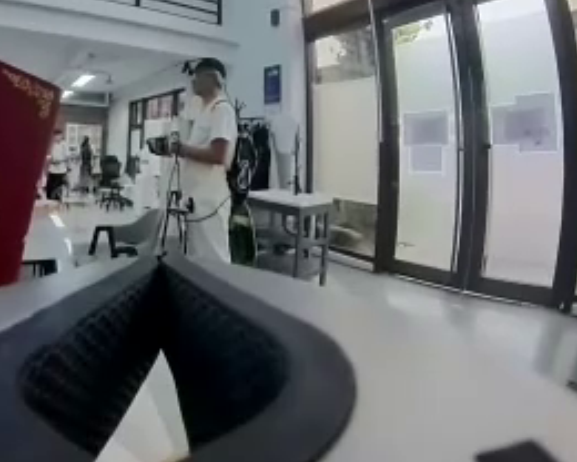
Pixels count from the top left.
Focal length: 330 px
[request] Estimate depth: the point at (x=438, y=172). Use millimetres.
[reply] Approximately 3043 mm
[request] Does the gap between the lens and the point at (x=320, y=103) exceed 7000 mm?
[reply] No
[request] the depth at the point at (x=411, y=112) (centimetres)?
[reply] Approximately 307.3 cm
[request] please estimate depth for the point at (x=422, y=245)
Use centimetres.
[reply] Approximately 327.9 cm
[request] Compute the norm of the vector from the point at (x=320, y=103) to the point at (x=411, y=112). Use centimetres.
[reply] Approximately 107.1 cm
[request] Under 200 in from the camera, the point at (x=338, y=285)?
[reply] Yes
